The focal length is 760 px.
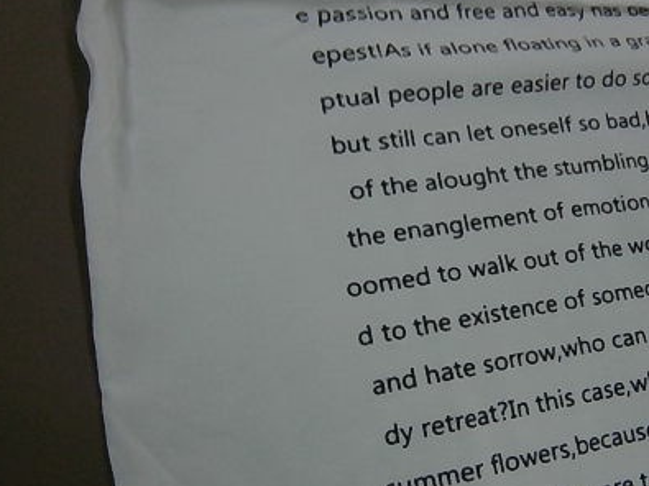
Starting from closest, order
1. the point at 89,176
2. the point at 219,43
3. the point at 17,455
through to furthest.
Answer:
1. the point at 17,455
2. the point at 89,176
3. the point at 219,43

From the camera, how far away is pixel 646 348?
359mm

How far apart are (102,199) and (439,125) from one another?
0.513 ft

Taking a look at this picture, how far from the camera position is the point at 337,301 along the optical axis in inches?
13.17

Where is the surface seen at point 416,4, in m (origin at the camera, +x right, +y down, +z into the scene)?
(0.046, -0.118, 0.380)

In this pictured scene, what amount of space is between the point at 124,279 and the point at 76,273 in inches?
0.73

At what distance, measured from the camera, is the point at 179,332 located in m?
0.32

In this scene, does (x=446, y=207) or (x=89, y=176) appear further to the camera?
(x=446, y=207)

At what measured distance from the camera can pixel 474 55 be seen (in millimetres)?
375

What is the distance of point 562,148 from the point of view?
378mm

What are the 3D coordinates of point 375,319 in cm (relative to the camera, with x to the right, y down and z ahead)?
(2.3, 3.4, 33.6)

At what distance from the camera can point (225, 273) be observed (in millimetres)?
328

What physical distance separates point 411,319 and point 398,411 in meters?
0.04

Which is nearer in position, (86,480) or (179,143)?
(86,480)

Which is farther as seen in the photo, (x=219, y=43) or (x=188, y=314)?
(x=219, y=43)

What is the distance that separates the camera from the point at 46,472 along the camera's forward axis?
298 millimetres

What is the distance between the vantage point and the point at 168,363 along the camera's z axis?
31.4 cm

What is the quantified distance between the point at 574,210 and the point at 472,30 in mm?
104

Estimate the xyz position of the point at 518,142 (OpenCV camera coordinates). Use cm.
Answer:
(9.6, -5.0, 37.4)

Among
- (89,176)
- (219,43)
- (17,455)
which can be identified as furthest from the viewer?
(219,43)

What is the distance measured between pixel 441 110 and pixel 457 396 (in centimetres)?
13.6

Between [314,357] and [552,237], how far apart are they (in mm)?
132

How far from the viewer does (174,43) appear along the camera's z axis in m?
0.35
